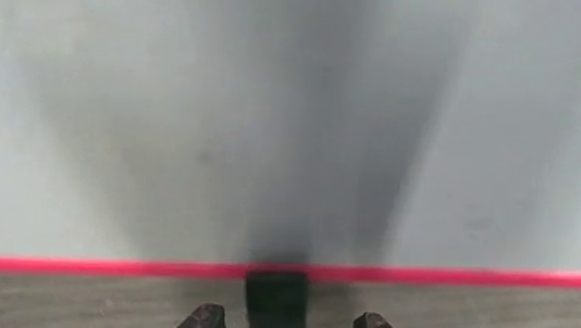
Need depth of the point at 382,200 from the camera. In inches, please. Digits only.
6.5

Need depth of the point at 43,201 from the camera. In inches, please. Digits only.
6.4

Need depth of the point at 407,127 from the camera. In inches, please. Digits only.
6.3

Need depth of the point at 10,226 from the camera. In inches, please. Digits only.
6.5

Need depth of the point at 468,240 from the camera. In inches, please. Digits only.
6.5

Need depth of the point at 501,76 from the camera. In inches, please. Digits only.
6.2

